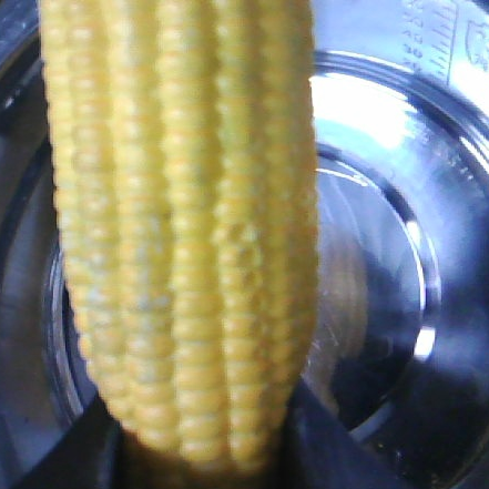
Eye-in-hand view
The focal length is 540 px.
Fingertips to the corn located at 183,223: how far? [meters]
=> 0.056
